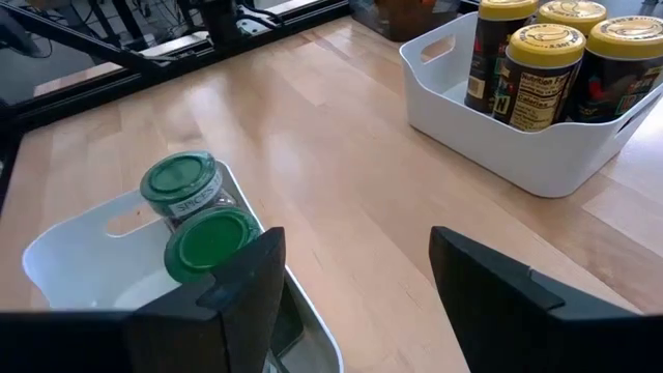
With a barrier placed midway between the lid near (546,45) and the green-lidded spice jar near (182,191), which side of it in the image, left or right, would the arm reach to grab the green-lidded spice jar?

left

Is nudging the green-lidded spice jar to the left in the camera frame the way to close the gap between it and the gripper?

no

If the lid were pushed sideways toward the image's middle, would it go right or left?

left

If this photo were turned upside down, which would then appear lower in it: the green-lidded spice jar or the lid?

the lid

